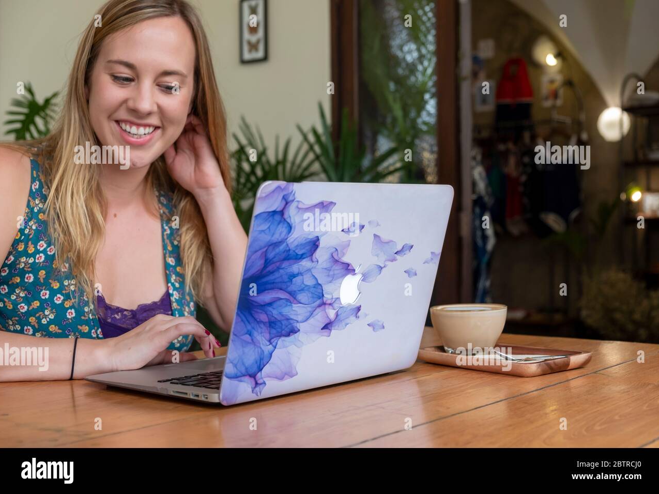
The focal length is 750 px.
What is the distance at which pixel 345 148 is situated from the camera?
3.46 meters

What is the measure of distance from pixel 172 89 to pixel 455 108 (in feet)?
7.48

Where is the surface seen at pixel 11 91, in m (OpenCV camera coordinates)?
(-2.13, -1.05, 5.02)

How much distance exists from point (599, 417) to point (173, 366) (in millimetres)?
602

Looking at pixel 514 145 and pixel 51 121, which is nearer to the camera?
pixel 51 121

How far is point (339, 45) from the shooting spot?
3.83 m

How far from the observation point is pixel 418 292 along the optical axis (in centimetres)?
103

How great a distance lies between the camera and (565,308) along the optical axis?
5.90m

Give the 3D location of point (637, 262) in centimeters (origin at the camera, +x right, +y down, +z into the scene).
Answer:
(226, 12, 549)

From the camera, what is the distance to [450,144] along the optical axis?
3.53 meters

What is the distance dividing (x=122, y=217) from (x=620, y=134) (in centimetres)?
478

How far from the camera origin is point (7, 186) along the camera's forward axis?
1.34 m

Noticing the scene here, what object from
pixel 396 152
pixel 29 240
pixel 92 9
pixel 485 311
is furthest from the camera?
pixel 92 9

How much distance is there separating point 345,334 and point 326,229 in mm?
153

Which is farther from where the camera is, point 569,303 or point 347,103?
point 569,303

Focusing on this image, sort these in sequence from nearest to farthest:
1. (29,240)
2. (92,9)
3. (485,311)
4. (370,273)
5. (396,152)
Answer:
(370,273) → (485,311) → (29,240) → (396,152) → (92,9)

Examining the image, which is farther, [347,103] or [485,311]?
[347,103]

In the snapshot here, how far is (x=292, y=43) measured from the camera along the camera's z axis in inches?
155

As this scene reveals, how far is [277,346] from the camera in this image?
866 millimetres

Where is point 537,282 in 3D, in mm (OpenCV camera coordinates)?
(1700, 293, 6094)

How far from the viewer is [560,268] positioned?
19.6ft

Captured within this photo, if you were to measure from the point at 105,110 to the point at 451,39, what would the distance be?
2.41 metres

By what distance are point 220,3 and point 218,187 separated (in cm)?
284
